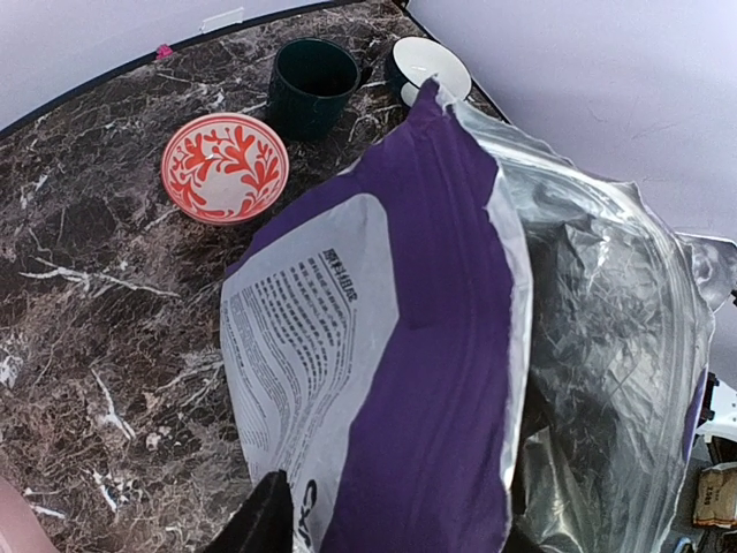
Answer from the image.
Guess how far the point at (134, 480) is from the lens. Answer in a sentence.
The point at (134, 480) has a depth from the camera of 274 mm.
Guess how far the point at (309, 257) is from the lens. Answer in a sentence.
The point at (309, 257) has a depth from the camera of 137 mm.
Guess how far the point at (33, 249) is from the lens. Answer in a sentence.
The point at (33, 249) has a depth from the camera of 293 mm.
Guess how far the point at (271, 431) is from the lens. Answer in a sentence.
The point at (271, 431) has a depth from the camera of 203 mm.
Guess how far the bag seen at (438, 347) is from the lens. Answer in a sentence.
The bag seen at (438, 347) has a depth from the camera of 82 mm.
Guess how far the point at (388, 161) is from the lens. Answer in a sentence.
The point at (388, 161) has a depth from the camera of 106 mm.
